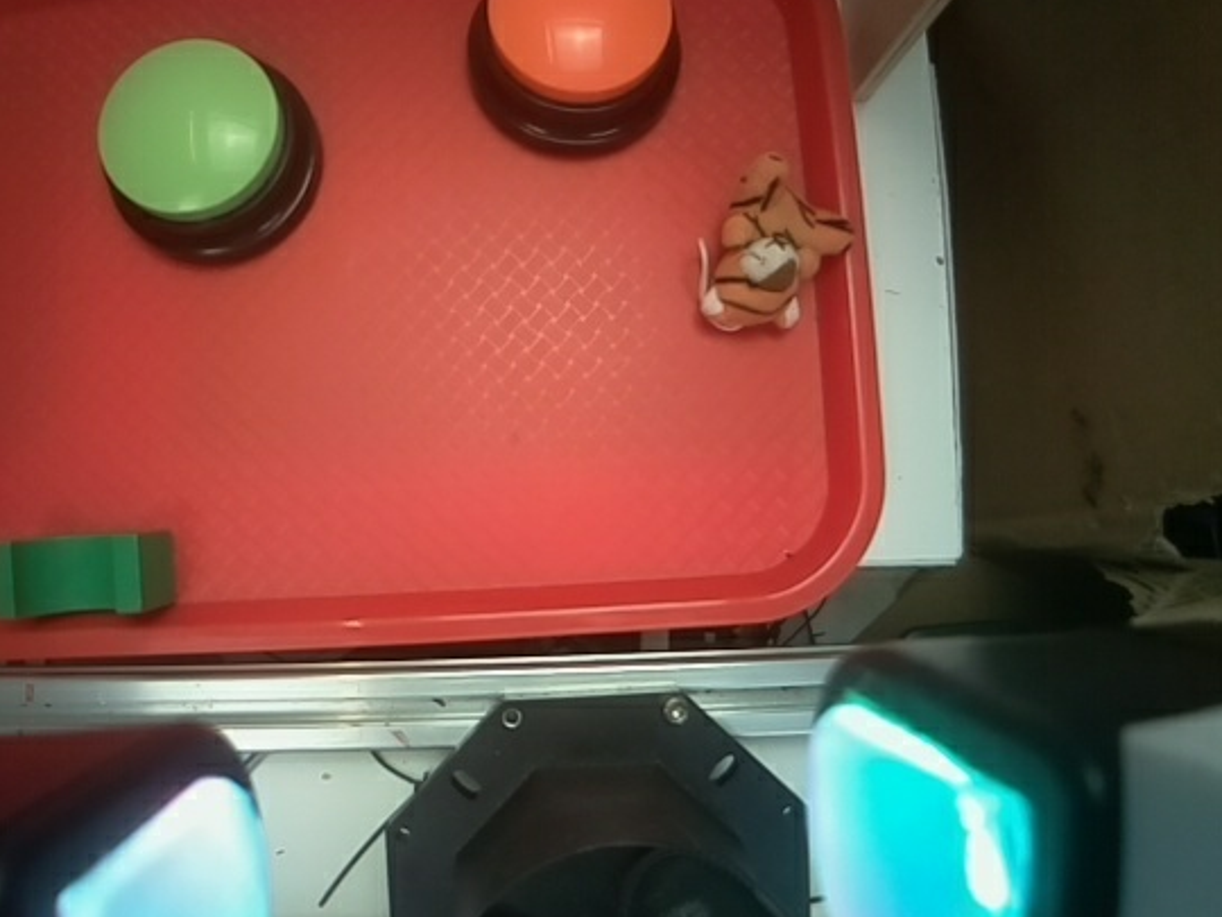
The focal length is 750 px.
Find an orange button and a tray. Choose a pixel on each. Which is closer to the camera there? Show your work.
Orange button: pixel (580, 16), depth ≈ 27.4 cm
Tray: pixel (453, 417), depth ≈ 30.6 cm
Depths: 27.4 < 30.6
Closer to the camera: orange button
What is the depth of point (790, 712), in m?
0.304
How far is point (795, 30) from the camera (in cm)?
31.2
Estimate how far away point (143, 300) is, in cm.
30.5
